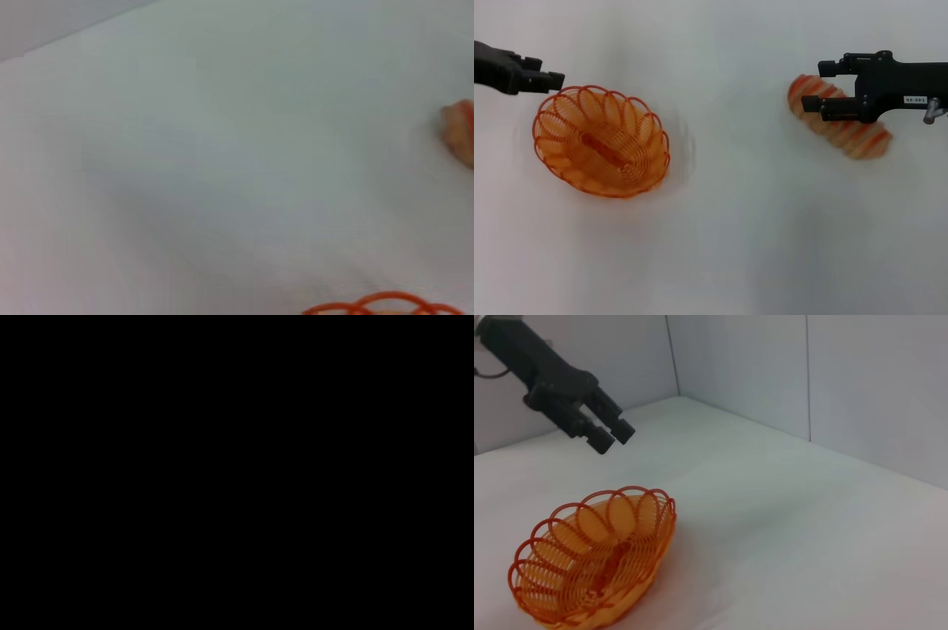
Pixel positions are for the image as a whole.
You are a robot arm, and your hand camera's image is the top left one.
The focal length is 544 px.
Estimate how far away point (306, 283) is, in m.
0.323
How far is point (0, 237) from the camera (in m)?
0.302
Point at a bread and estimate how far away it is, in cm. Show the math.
Location: (465, 133)
Endpoints: (460, 100), (460, 161)
Span in pixels = 161 - 100 = 61 px
Actual span ≈ 4.7 cm
Distance = focal length · actual span / span in pixels = 544 · 4.7 / 61 = 41.9 cm
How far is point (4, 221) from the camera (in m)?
0.309
